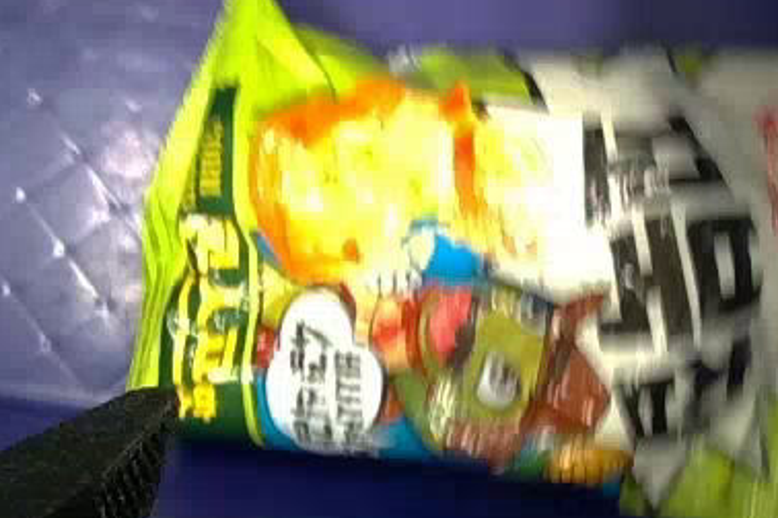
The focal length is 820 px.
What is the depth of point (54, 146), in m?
0.311
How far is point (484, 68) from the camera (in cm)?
27.0
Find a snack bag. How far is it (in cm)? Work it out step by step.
Position in the image: (509, 288)
Edges: (457, 461), (516, 54)
Span in the image = √((516 − 457)² + (461 − 54)²) = 411 px
Physical span ≈ 13.3 cm
Depth = focal length × physical span / span in the image = 820 × 13.3 / 411 = 26.5 cm
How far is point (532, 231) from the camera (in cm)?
25.0
